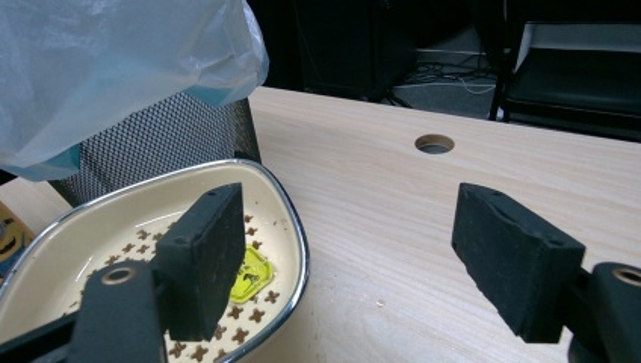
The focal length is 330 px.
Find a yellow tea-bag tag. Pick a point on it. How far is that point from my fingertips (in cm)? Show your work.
Where the fingertips would meet: at (345, 200), depth ≈ 11.2 cm
Yellow tea-bag tag: at (254, 276), depth ≈ 17.2 cm
Forward = object depth - fingertip depth = 17.2 - 11.2 = 6.0 cm
Right of the fingertips ≈ -4.3 cm
Down from the fingertips ≈ 4.3 cm
Total distance = sqrt(forward^2 + right^2 + down^2) = sqrt(6.0^2 + (-4.3)^2 + 4.3^2) = 8.5 cm
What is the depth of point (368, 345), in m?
0.237
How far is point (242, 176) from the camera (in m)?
0.213
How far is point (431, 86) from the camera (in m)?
1.995
